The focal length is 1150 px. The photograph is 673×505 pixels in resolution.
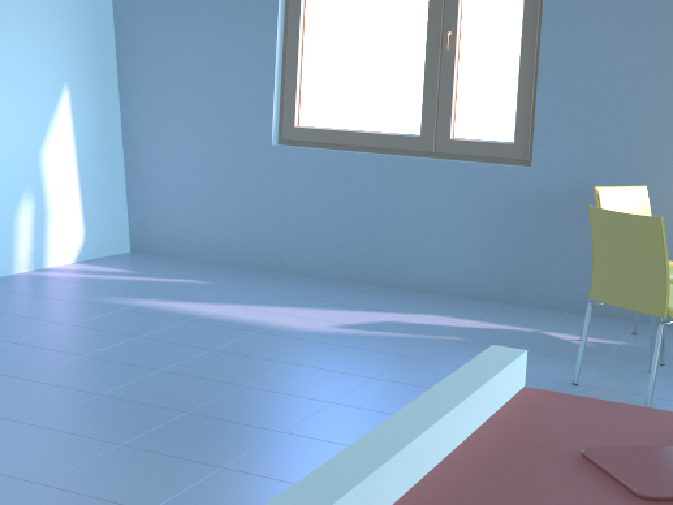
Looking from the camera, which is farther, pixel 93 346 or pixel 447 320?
pixel 447 320

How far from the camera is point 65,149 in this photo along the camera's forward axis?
633 centimetres

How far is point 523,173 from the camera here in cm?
588

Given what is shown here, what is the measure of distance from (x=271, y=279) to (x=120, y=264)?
87cm

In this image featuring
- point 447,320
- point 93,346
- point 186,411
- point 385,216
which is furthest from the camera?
point 385,216

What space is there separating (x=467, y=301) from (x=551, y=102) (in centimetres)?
111

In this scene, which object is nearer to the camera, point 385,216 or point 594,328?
point 594,328

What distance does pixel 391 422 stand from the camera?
48.9 inches

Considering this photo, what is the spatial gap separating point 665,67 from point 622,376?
5.51 ft

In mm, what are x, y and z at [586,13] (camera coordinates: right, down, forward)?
(1232, -1177, 5651)

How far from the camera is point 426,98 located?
6095mm

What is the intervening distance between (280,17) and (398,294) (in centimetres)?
167

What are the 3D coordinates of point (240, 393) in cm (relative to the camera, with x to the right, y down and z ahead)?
(-34, 50, 413)

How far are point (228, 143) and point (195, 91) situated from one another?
1.20ft

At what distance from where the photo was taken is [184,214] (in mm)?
6723

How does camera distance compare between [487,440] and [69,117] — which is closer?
[487,440]

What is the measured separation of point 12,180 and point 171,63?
1244 mm

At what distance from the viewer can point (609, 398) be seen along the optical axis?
14.3 ft

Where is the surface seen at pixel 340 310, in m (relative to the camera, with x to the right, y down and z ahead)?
(0.02, 0.28, 5.62)

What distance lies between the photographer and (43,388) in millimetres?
4045

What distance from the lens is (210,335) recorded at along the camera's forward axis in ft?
16.3

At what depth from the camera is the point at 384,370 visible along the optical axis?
457 cm

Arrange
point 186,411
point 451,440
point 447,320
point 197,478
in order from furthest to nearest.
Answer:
point 447,320, point 186,411, point 197,478, point 451,440
